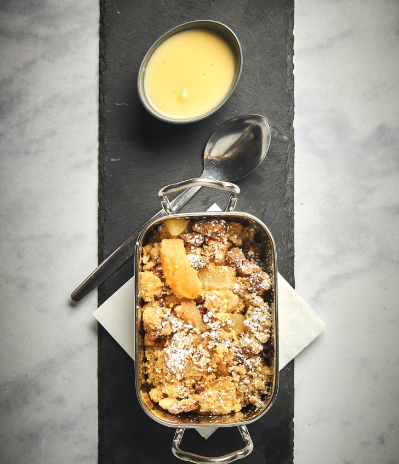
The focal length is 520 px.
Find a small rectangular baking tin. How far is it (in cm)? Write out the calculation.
Pixel: (273, 343)
Opposite edges: (194, 427), (225, 211)
Size in pixels = sqrt((225 - 194)^2 + (427 - 211)^2) = 218 px
Real size: about 14.2 cm
Depth = focal length * real size / size in pixels = 520 * 14.2 / 218 = 33.9 cm
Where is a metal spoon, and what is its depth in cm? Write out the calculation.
Pixel: (218, 164)
Opposite edges: (72, 298), (266, 119)
Size in pixels = sqrt((266 - 72)^2 + (298 - 119)^2) = 264 px
Real size: about 19.6 cm
Depth = focal length * real size / size in pixels = 520 * 19.6 / 264 = 38.6 cm
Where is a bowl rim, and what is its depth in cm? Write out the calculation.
Pixel: (175, 31)
Opposite edges: (148, 111), (227, 26)
Size in pixels = sqrt((227 - 148)^2 + (111 - 26)^2) = 116 px
Real size: about 8.1 cm
Depth = focal length * real size / size in pixels = 520 * 8.1 / 116 = 36.3 cm
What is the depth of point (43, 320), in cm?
40.1
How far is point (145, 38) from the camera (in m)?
0.40
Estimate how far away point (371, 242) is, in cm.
40.9
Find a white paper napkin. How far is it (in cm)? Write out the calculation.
Pixel: (288, 321)
Opposite edges: (94, 316), (324, 326)
Size in pixels = sqrt((324 - 94)^2 + (326 - 316)^2) = 230 px
Real size: about 17.0 cm
Depth = focal length * real size / size in pixels = 520 * 17.0 / 230 = 38.4 cm
